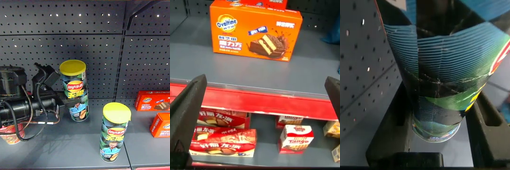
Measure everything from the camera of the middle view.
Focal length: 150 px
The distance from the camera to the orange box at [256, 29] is 33.5 centimetres.
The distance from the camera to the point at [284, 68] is 36.1 centimetres.
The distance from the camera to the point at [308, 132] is 57.8 centimetres.
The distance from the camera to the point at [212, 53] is 37.1 centimetres.
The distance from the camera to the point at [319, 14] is 49.8 centimetres.
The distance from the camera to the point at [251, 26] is 33.2 centimetres.
